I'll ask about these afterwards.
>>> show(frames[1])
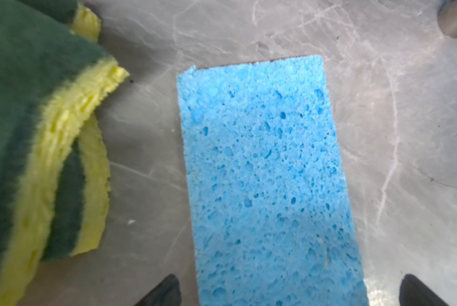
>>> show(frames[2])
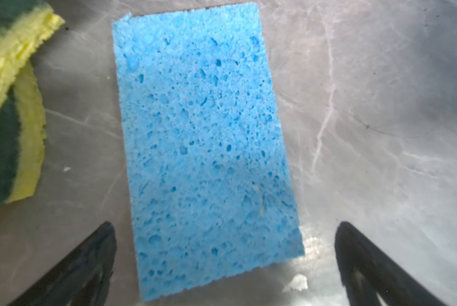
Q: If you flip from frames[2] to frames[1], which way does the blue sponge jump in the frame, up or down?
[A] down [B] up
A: A
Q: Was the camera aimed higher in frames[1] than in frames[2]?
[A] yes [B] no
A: A
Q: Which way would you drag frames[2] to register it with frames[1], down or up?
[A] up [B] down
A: B
